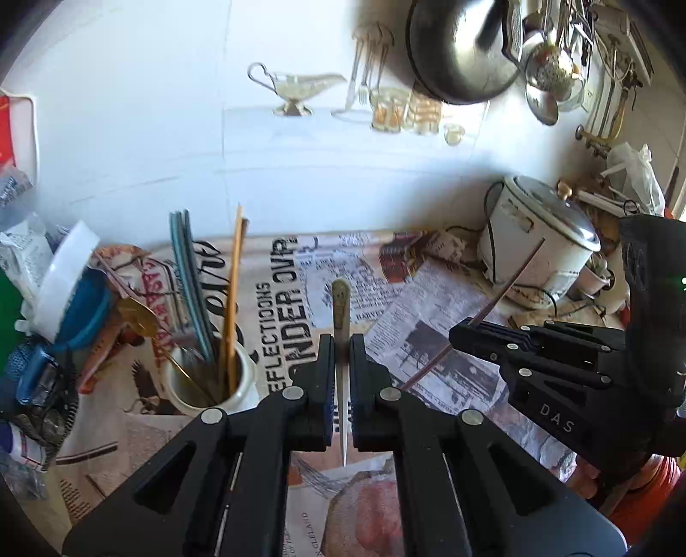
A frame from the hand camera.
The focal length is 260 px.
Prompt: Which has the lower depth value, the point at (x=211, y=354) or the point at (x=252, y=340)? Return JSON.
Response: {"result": "point at (x=211, y=354)"}

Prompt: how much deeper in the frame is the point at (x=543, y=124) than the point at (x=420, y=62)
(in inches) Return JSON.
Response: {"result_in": 2.2}

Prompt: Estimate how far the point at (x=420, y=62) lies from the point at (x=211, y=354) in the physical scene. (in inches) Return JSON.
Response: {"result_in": 16.9}

